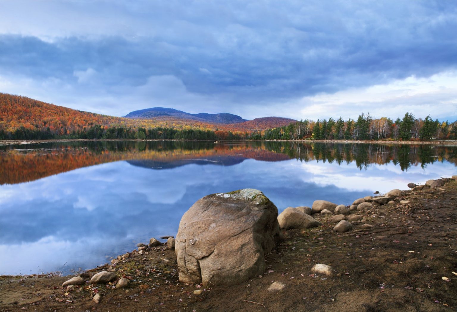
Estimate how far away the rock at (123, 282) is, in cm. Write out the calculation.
Endpoints: (116, 283), (129, 283)
Physical span ≈ 36.8 cm
Span in the image = 129 - 116 = 13 px
Focal length ≈ 240 px
Depth = focal length * physical span / span in the image = 240 * 36.8 / 13 = 679.4 cm
